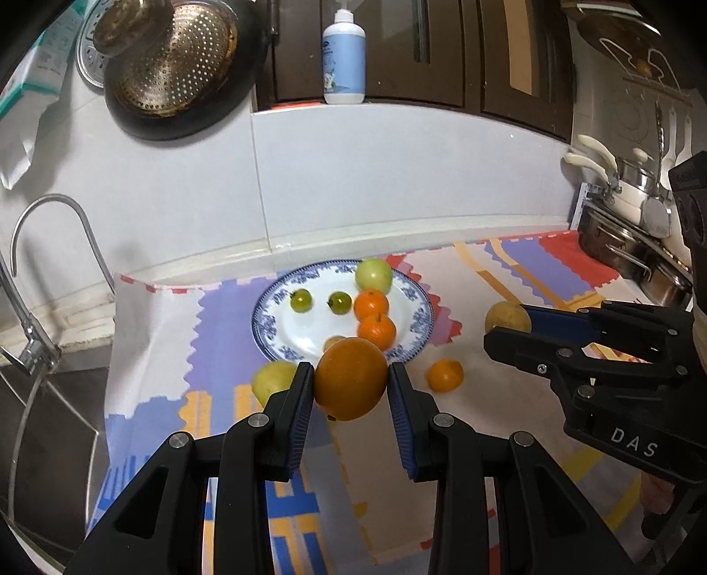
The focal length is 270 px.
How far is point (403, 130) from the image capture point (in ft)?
1.08

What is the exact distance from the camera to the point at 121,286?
0.26 metres

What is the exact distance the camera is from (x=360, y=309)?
0.30m

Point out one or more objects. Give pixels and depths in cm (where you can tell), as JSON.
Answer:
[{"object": "bottle", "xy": [343, 58]}, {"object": "strainer pan", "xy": [177, 71]}, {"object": "colourful patterned mat", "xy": [508, 274], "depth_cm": 40.1}, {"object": "small orange", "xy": [444, 376], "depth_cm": 22.6}, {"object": "blue-and-white plate", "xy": [283, 316], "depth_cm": 32.5}]

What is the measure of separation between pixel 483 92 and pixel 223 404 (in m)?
0.65

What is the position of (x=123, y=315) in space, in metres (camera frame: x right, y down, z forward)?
(-0.287, 0.018, 0.254)

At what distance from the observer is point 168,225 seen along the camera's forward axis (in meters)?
0.32

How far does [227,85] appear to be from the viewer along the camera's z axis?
212 mm

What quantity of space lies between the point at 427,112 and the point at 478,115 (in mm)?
173

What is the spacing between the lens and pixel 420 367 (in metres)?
0.27

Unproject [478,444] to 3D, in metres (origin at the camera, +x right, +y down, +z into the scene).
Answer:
(0.037, 0.042, 0.065)

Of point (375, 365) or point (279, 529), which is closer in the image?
point (375, 365)

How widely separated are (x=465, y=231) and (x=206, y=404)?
47.2cm

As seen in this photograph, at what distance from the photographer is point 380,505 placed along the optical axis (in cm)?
16.0

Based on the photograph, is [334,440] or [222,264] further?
[222,264]

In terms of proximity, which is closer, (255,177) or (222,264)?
(255,177)

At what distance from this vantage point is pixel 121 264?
32.1 cm

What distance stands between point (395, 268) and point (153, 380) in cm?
37.2
